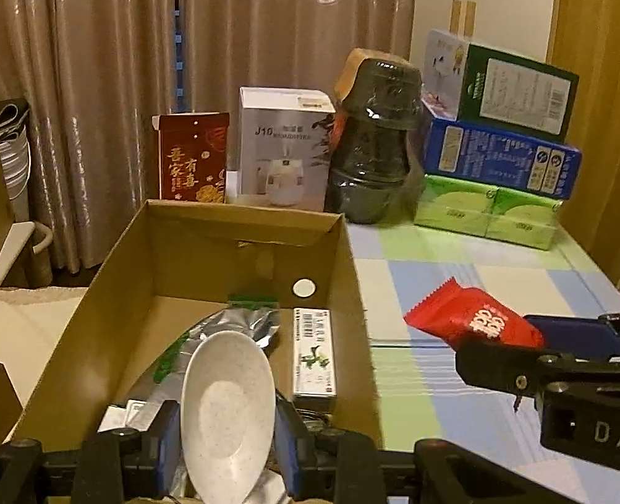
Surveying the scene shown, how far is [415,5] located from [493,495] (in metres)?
1.64

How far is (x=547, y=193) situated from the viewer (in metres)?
0.71

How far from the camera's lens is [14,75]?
1.32m

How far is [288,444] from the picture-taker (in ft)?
0.35

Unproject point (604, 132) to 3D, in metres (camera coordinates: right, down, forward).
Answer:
(0.700, -0.291, 0.895)

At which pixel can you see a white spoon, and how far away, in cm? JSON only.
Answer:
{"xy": [227, 407], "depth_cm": 14.6}

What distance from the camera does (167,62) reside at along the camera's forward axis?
1.43 meters

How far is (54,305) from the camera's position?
0.87m

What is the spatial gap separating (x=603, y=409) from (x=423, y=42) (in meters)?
1.50

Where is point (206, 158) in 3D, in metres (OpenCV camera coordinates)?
(-0.146, -0.137, 0.648)

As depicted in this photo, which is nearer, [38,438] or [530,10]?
[38,438]

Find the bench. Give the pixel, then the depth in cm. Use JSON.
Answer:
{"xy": [455, 401], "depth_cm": 44.8}

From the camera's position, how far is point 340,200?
71.3cm

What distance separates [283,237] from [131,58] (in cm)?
126.4

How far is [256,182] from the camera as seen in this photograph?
683 mm

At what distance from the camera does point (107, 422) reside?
33.2cm

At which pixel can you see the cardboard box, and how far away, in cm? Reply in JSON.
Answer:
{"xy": [146, 253], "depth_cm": 46.9}

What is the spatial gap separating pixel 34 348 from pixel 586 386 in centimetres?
89.8

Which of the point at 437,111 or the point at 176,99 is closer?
the point at 437,111

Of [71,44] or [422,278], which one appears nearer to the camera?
[422,278]
